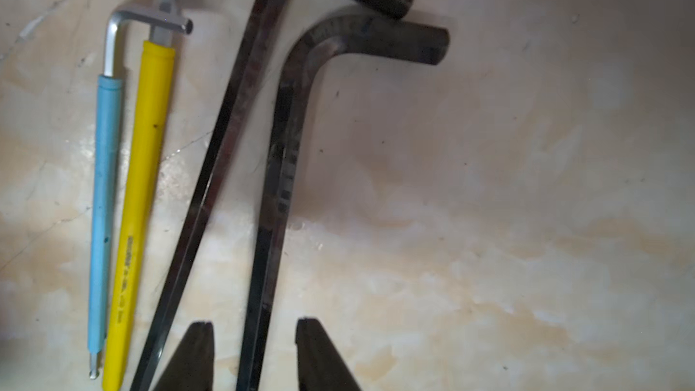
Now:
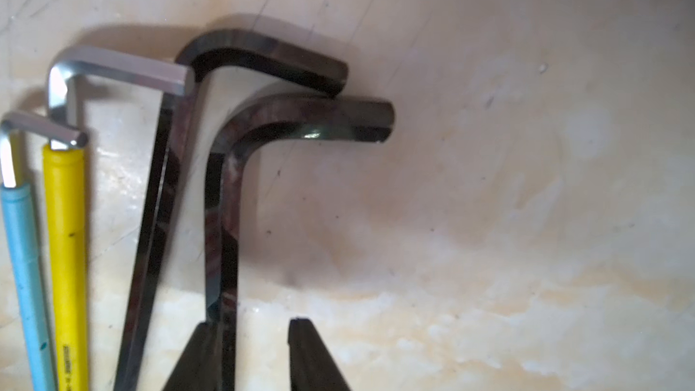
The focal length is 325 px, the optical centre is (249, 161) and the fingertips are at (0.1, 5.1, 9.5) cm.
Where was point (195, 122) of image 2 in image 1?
[273, 38]
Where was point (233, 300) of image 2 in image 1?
[286, 208]
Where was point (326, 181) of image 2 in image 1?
[378, 106]
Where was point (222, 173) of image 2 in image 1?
[297, 77]
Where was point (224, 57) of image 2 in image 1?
out of view
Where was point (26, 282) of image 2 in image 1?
[105, 170]
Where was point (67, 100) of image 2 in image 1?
out of view
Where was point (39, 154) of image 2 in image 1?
[138, 49]
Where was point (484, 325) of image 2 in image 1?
[502, 266]
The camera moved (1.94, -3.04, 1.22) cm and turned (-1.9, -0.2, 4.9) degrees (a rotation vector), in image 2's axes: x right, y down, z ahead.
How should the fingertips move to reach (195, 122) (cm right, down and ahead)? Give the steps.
Same point in image 1: (273, 38)
Lens distortion: small
Corrected for the turn = (273, 38) rotated by (1.9, 0.2, -4.9) degrees = (263, 24)
Shift in y = 24 - 122 = -98 px
Pixels from centre = 24 - 161 = -137 px
Depth = (focal length * move down - pixels from centre * move ahead) / shift = (325 * (-3.04) - (-137) * 1.22) / (-98) = (-988 - (-167.14)) / (-98) = -820.86 / (-98) = 8.4 cm
Right of the camera = (x - centre x) * depth / focal length = (195 - 249) * 8.4 / 325 = -1.4 cm
Down from the camera = (y - centre y) * depth / focal length = (122 - 161) * 8.4 / 325 = -1.0 cm
From the fingertips = (right, down, depth) - fingertips = (-1.4, -1.0, 8.4) - (0.1, 5.1, 9.5) = (-1.5, -6.1, -1.1) cm
Between the fingers? no
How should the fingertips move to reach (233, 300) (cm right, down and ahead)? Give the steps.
Same point in image 1: (286, 208)
Lens distortion: small
Corrected for the turn = (286, 208) rotated by (1.9, 0.2, -4.9) degrees = (290, 194)
Shift in y = 194 - 300 = -106 px
Pixels from centre = 194 - 161 = 33 px
Depth = (focal length * move down - pixels from centre * move ahead) / shift = (325 * (-3.04) - 33 * 1.22) / (-106) = (-988 - 40.26) / (-106) = -1028.26 / (-106) = 9.7 cm
Right of the camera: about -0.5 cm
Down from the camera: about 3.9 cm
From the fingertips = (right, down, depth) - fingertips = (-0.5, 3.9, 9.7) - (0.1, 5.1, 9.5) = (-0.6, -1.2, 0.2) cm
Between the fingers? maybe
